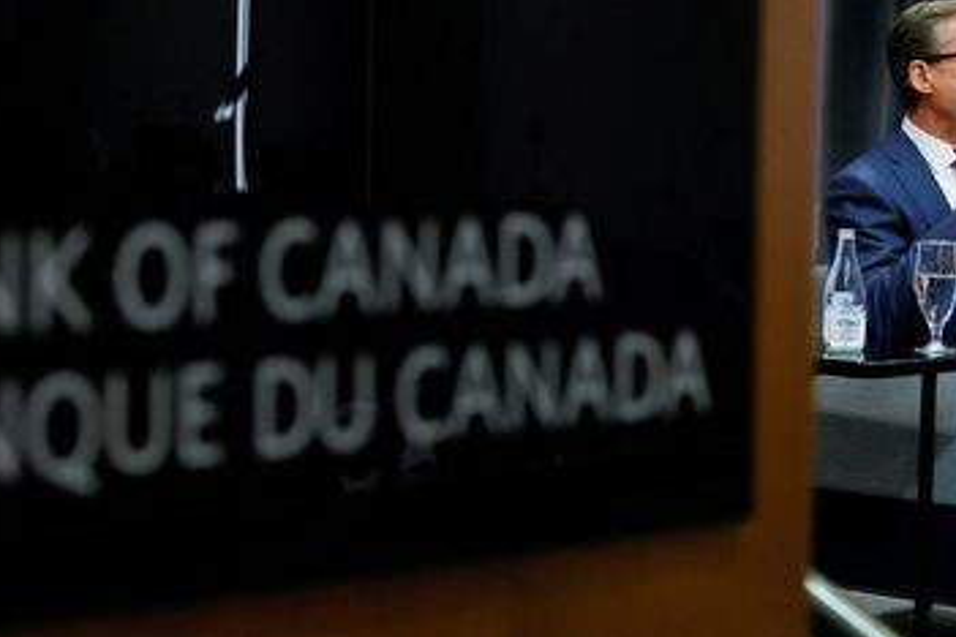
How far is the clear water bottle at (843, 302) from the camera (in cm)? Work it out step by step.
Edge pixels: (843, 228), (843, 360)
Actual size ~ 21.8 cm
Size in pixels = 360 - 228 = 132 px
Focal length ~ 2290 px
Depth = focal length * actual size / size in pixels = 2290 * 21.8 / 132 = 378.2 cm
